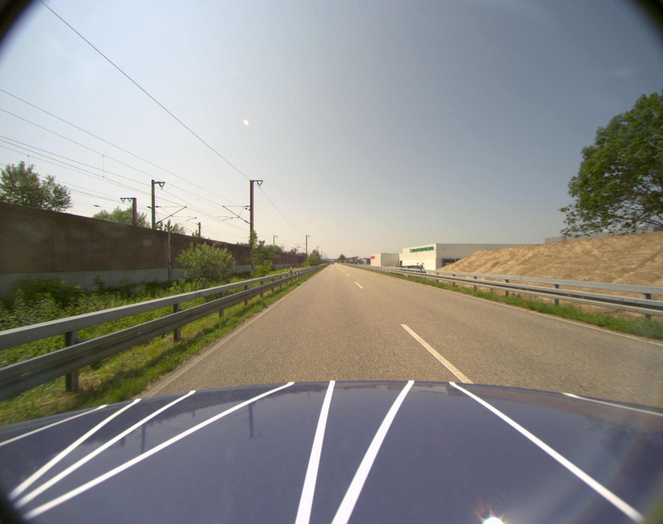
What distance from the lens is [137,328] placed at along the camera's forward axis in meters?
6.52

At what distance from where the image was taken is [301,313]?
7.71 m

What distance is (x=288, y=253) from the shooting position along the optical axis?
51.3m

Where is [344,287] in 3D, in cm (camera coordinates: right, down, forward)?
(75, 148, 1533)

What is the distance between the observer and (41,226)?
8.07 metres

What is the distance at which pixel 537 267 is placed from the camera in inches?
451

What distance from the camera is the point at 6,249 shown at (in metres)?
7.22

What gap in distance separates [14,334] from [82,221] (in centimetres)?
575

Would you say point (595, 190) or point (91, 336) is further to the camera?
point (595, 190)

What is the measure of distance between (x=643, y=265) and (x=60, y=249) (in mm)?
20309

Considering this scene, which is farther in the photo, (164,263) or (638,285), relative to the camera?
(164,263)

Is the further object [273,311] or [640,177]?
[640,177]

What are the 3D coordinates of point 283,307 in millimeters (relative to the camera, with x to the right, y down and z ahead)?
(-1887, 1635, 8889)

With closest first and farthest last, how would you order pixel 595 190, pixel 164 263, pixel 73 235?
pixel 73 235, pixel 164 263, pixel 595 190

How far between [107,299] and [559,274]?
18.8 metres

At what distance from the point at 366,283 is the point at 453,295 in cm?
716

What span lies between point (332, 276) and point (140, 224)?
149 ft

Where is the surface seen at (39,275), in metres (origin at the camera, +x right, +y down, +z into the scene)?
(-10.11, 0.36, 8.04)

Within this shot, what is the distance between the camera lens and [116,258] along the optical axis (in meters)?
10.8

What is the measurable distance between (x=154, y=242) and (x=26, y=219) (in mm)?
5466

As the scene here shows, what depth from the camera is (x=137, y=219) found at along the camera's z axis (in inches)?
1645

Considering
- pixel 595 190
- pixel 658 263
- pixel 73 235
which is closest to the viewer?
pixel 658 263

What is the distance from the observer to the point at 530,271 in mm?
11493
